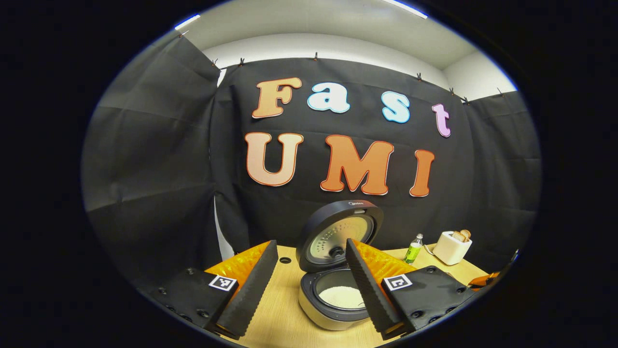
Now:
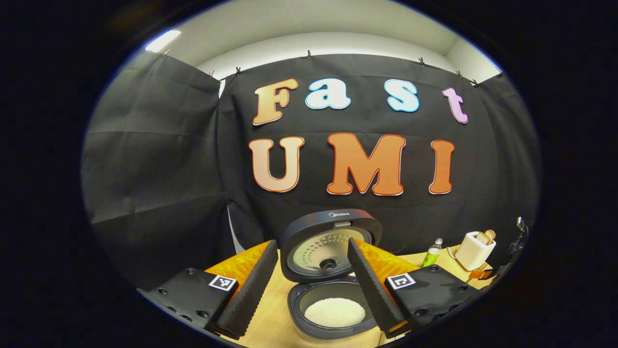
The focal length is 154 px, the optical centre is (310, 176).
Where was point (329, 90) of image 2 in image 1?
[331, 93]
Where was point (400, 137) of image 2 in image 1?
[389, 144]
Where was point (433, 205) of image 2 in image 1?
[412, 206]
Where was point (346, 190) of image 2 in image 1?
[338, 188]
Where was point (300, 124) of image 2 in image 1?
[299, 123]
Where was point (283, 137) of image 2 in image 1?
[282, 133]
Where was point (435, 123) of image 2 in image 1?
[421, 135]
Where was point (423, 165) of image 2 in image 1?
[406, 169]
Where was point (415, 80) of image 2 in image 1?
[409, 94]
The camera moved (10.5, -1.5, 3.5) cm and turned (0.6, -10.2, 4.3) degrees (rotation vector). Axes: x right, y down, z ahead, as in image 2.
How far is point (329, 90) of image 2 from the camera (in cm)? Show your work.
Match in image 1: (331, 93)
Lens distortion: too large to triangulate
Depth by eye ≈ 65.6 cm
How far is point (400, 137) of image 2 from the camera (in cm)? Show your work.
Match in image 1: (389, 144)
Lens distortion: too large to triangulate
Depth by eye ≈ 56.6 cm
